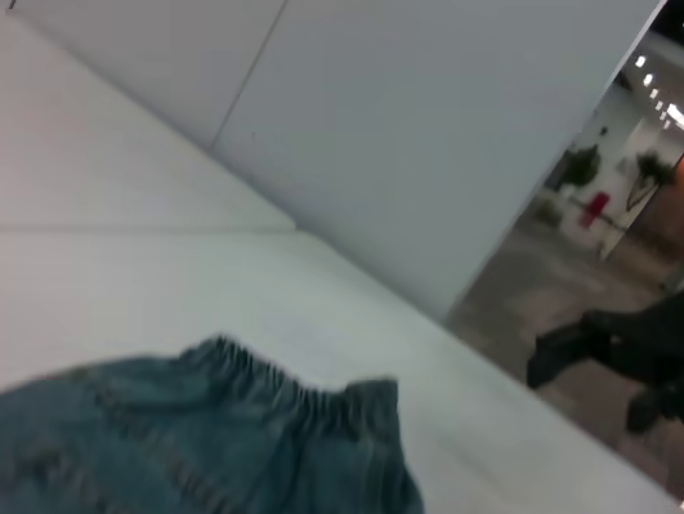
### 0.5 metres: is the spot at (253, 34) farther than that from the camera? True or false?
True.

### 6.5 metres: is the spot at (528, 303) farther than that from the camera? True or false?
False.

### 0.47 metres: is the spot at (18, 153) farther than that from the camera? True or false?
True.

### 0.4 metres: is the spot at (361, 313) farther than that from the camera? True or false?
True.

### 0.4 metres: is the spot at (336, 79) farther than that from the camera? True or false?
True.

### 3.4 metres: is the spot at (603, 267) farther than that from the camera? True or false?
True.

